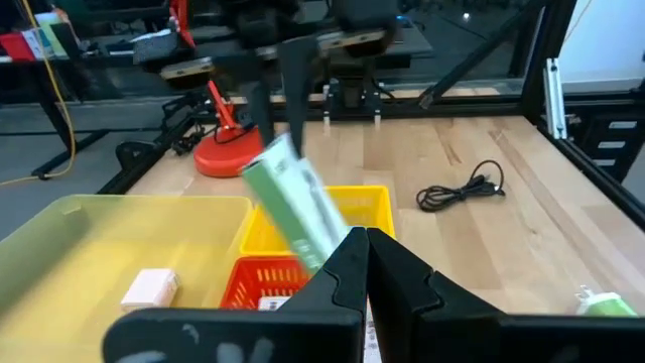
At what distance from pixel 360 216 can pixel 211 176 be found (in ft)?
0.916

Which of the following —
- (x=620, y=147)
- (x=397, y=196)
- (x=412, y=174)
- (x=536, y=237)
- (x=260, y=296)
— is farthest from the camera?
(x=620, y=147)

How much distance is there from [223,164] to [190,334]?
529 mm

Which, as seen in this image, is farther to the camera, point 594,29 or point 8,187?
point 594,29

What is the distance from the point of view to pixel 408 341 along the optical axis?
2.40 inches

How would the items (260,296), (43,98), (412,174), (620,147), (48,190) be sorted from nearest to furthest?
(260,296)
(412,174)
(620,147)
(48,190)
(43,98)

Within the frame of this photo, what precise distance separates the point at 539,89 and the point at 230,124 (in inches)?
23.45

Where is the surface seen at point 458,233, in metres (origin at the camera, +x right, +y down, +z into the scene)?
(0.162, 0.059, 0.398)

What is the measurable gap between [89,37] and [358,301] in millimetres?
2733

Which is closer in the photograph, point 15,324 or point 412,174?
point 15,324

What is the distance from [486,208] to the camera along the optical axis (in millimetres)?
435

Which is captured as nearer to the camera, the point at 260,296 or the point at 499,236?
the point at 260,296

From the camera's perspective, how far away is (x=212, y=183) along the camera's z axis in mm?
533

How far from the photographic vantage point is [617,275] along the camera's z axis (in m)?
0.331

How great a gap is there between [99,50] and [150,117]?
1.326 m

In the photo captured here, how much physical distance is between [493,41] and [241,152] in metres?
0.509

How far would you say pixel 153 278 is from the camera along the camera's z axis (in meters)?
0.331

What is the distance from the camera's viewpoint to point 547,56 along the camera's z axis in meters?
0.599

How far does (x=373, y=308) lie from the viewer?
9.0cm

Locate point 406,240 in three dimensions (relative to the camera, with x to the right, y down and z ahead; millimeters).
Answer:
(98, 67, 393)

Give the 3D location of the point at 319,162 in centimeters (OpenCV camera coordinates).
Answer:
(-1.0, -3.8, 56.3)

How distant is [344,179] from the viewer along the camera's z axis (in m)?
0.515

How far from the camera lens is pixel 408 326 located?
2.38 inches
